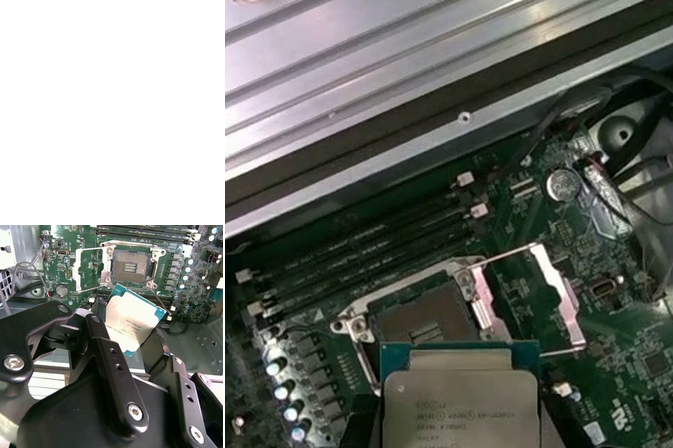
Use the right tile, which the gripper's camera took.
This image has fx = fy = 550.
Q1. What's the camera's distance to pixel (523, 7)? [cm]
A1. 36.6

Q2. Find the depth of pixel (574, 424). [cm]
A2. 13.2

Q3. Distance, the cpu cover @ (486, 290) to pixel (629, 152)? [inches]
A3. 5.2

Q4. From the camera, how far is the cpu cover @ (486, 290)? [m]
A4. 0.329

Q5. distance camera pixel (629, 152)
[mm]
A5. 355

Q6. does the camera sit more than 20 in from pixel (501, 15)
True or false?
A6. False

